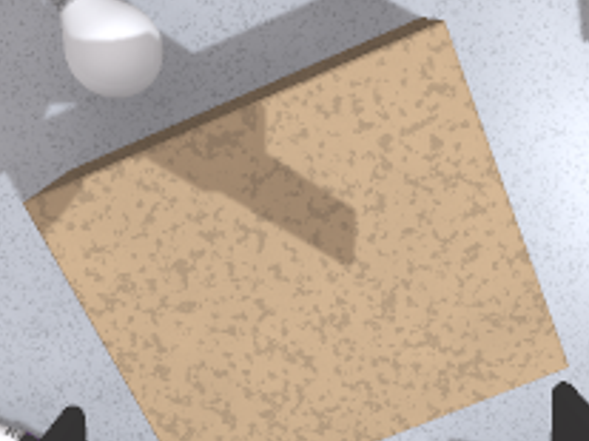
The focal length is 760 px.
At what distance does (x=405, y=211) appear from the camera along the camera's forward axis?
20.3 centimetres

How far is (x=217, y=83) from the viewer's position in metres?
0.237

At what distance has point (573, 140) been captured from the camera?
239 millimetres

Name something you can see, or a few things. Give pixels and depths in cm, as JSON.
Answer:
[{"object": "box", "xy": [305, 266], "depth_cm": 20.7}, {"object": "bulb", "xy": [101, 32], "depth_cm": 20.8}]

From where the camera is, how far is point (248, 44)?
234mm
